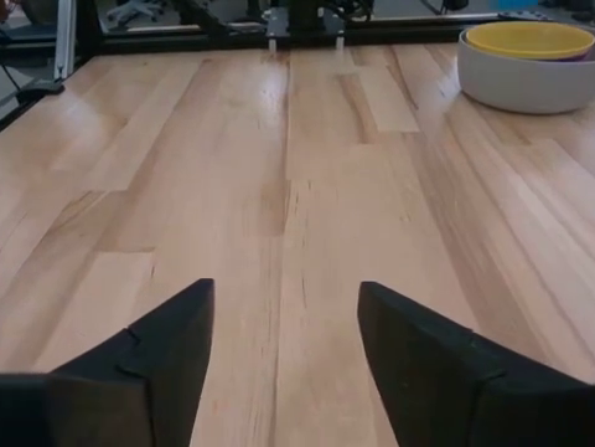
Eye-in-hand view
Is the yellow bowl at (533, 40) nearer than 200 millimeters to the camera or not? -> no
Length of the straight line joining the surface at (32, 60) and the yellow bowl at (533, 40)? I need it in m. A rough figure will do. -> 0.75 meters
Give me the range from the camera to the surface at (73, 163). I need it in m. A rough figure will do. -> 0.38 meters
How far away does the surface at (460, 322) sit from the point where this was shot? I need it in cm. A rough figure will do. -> 25 centimeters
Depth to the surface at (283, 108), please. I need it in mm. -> 470 millimeters
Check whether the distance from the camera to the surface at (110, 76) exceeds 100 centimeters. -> no
